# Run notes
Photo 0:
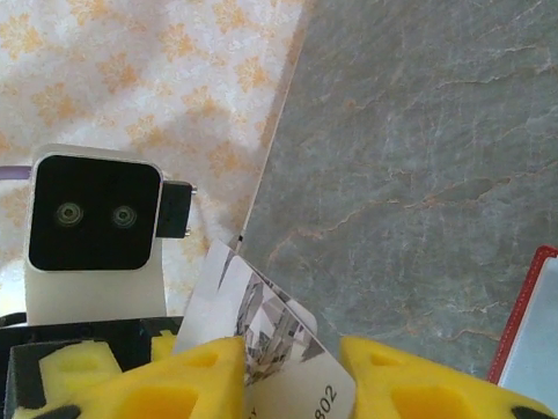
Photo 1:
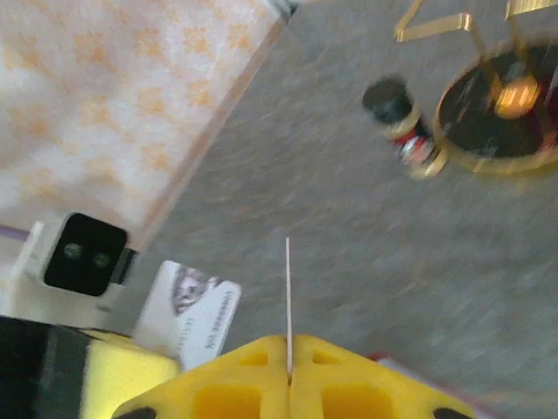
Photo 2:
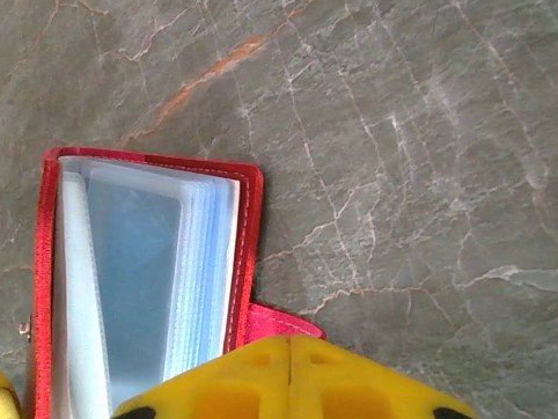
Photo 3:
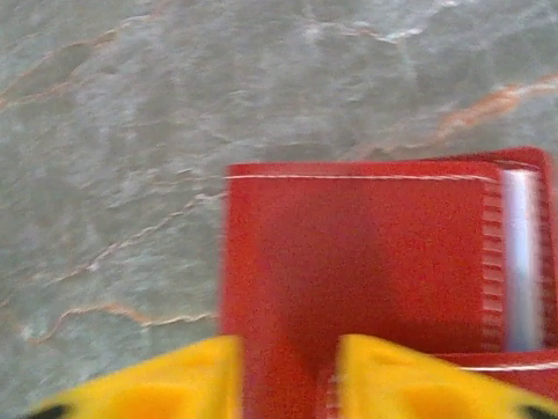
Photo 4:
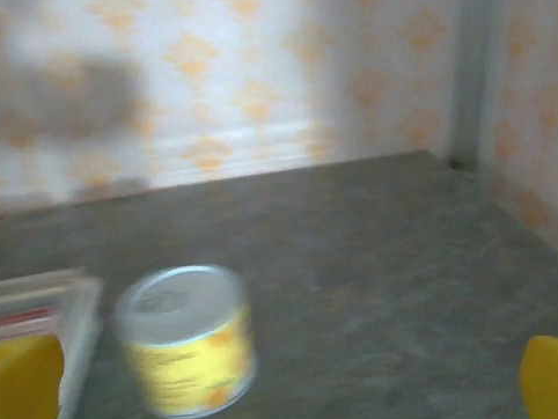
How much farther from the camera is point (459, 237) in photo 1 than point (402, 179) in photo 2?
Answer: 10.8 inches
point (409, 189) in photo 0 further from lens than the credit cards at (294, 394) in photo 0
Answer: Yes
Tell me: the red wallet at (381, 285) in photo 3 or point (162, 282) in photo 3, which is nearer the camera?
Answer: The red wallet at (381, 285) in photo 3
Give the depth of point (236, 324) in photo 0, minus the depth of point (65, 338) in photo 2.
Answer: -1.3 inches
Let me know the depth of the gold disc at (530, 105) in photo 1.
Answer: 15.2 inches
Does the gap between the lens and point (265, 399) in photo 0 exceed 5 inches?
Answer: No
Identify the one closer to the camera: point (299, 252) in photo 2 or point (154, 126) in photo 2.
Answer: Point (299, 252) in photo 2
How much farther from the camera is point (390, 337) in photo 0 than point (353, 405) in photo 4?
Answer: 3.2 inches
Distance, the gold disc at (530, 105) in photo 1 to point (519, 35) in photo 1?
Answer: 5.0 inches
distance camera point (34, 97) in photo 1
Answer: 25.5 inches
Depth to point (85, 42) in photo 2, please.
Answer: 7.9 inches
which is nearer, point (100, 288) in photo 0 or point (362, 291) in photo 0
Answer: Point (100, 288) in photo 0
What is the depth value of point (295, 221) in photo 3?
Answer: 3.9 inches
